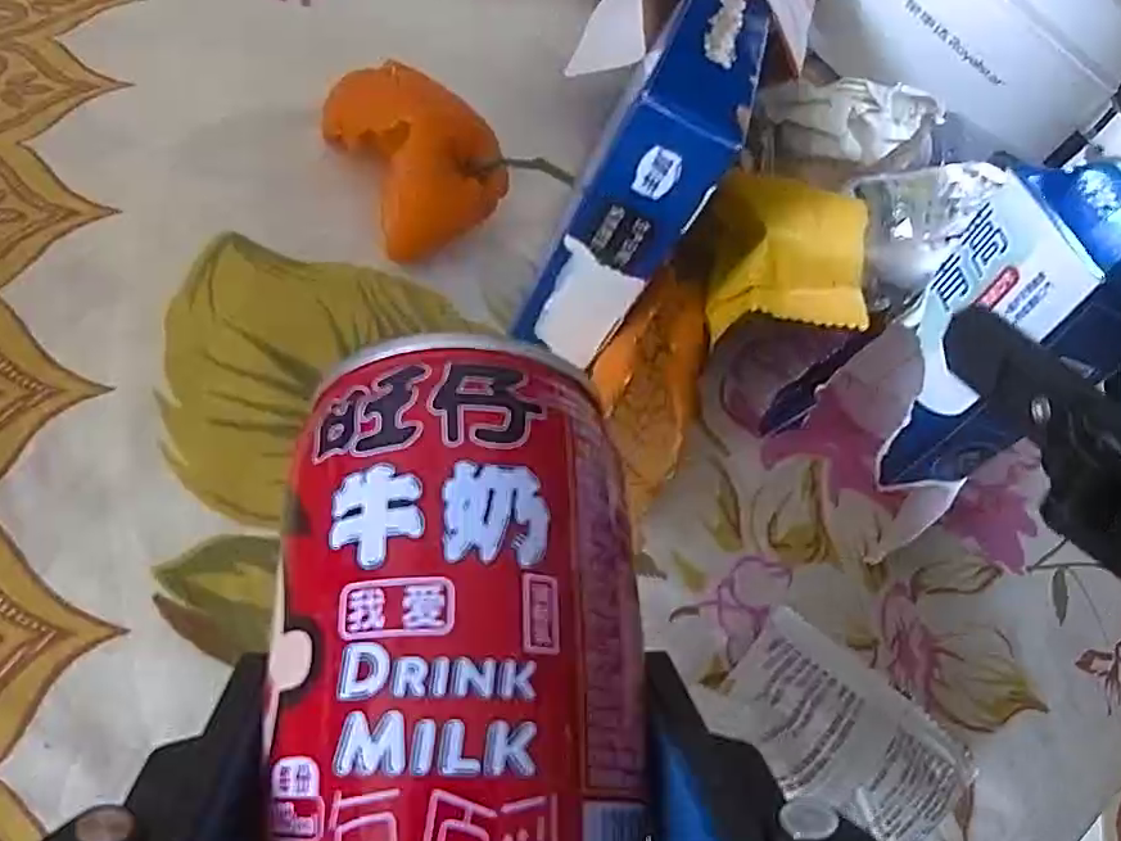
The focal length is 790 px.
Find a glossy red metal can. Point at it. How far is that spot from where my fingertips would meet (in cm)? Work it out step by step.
Where the fingertips would meet: at (449, 680), depth ≈ 13.1 cm
Glossy red metal can: at (453, 741), depth ≈ 8.3 cm
Forward = object depth − fingertip depth = 8.3 − 13.1 = -4.8 cm
Right of the fingertips ≈ 0.1 cm
Down from the fingertips ≈ -0.6 cm
Distance = √(forward² + right² + down²) = √((-4.8)² + 0.1² + (-0.6)²) = 4.8 cm
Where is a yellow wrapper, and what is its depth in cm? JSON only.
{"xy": [789, 243], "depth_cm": 18.4}
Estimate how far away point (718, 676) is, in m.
0.190
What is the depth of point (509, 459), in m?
0.098
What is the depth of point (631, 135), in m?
0.152
